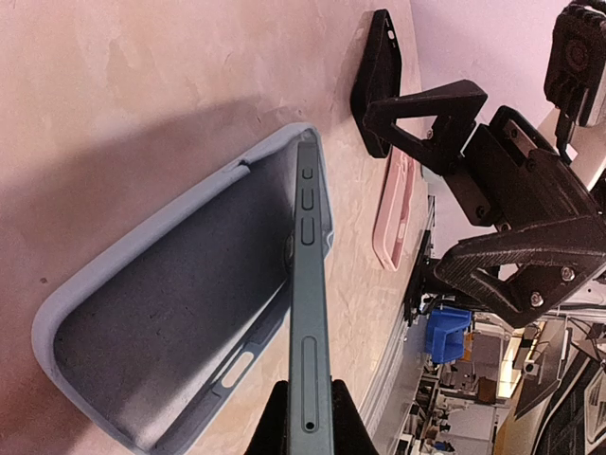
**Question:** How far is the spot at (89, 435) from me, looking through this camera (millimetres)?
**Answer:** roughly 74 mm

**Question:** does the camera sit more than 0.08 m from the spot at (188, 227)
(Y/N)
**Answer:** Y

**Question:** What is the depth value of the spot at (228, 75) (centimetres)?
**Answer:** roughly 12.0 cm

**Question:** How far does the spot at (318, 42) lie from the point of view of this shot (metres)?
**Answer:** roughly 0.183 m

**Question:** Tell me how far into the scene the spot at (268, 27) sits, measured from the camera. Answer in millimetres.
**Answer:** roughly 138 mm

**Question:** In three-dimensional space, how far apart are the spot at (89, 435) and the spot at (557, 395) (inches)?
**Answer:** roughly 214.3 in

